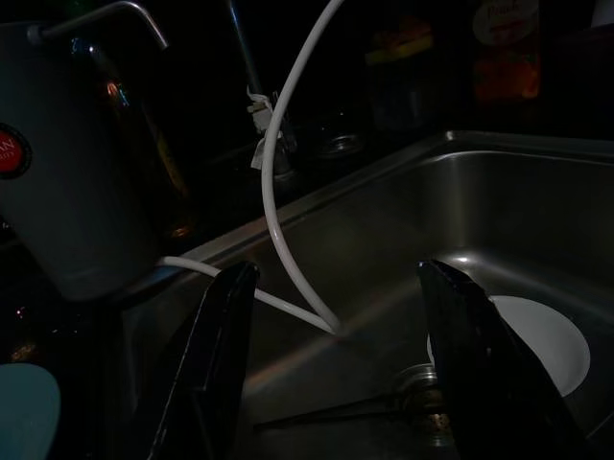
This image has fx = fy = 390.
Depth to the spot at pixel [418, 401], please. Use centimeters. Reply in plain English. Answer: From where the picture was taken, the spot at pixel [418, 401] is about 42.9 centimeters away.
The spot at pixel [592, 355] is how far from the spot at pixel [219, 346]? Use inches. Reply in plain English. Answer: The 3D distance between the spot at pixel [219, 346] and the spot at pixel [592, 355] comes to 18.7 inches.
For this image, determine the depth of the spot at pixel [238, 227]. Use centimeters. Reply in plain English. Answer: The spot at pixel [238, 227] has a depth from the camera of 44.4 centimeters.
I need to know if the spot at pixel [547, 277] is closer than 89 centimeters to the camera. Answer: Yes.
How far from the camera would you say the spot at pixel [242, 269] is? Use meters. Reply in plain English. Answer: The estimated depth of the spot at pixel [242, 269] from the camera is 0.096 meters.
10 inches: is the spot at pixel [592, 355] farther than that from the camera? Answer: Yes.
